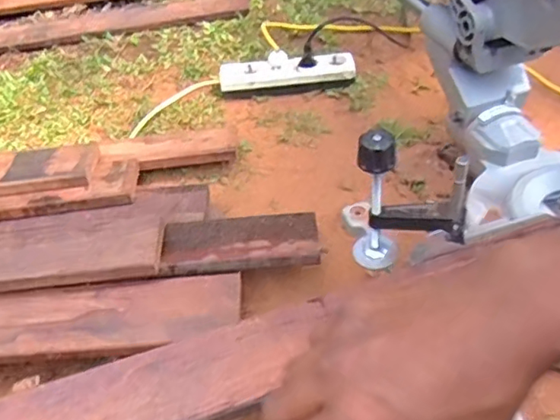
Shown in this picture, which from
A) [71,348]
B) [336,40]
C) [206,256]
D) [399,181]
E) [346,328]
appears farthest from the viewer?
[336,40]

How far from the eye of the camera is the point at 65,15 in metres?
1.239

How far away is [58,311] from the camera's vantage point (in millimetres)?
610

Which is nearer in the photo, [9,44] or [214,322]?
[214,322]

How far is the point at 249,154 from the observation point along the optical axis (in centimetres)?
86.8

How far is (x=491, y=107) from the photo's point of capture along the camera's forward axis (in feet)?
2.367

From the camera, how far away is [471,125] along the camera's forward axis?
733mm

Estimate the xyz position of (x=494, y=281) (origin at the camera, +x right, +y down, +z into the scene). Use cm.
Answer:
(10.0, 3.3, 25.8)

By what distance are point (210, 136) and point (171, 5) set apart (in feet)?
1.596

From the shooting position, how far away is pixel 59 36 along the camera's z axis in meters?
1.150

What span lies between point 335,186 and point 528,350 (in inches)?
22.74

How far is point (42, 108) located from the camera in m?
0.994

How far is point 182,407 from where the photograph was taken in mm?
492

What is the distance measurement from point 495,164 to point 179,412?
19.31 inches

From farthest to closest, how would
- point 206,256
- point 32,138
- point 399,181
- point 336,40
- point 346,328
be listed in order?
point 336,40 → point 32,138 → point 399,181 → point 206,256 → point 346,328

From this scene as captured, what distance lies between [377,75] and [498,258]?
784 millimetres

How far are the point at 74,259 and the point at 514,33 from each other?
55.7cm

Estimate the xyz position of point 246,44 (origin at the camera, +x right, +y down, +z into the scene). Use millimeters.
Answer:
(-66, -328, 1094)

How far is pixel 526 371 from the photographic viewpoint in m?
0.240

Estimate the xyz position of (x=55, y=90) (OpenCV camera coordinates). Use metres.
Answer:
(-0.420, -0.224, 1.032)

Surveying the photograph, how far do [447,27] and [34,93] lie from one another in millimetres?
745

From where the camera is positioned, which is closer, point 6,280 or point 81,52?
point 6,280

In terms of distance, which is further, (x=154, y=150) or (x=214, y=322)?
(x=154, y=150)
